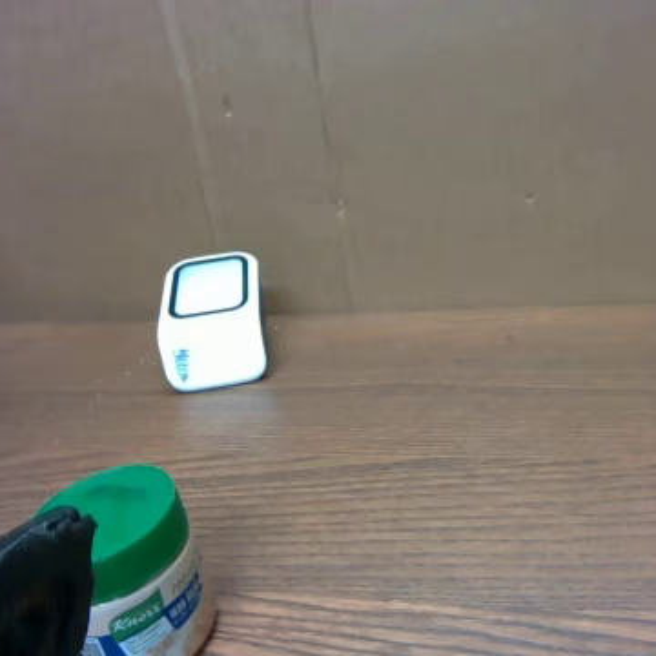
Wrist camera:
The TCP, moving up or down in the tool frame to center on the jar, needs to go 15.0 cm down.
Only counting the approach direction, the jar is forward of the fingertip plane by 10.8 cm.
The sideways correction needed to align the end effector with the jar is 11.1 cm to the left.
